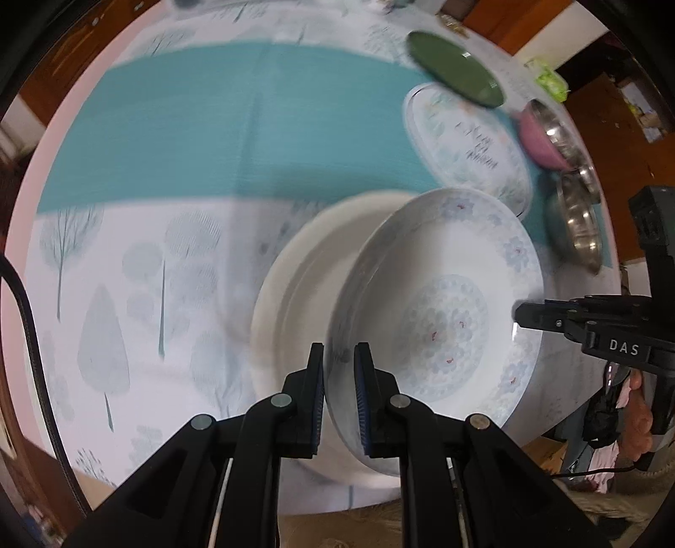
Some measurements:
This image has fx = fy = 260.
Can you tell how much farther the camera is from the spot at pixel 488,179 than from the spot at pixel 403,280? ~9.5cm
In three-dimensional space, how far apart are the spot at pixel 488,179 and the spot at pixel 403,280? ~20.1cm
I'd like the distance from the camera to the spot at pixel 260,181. ~17.9cm
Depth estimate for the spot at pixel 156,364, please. ~14.4cm
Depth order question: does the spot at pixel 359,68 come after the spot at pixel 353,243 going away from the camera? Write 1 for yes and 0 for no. 1
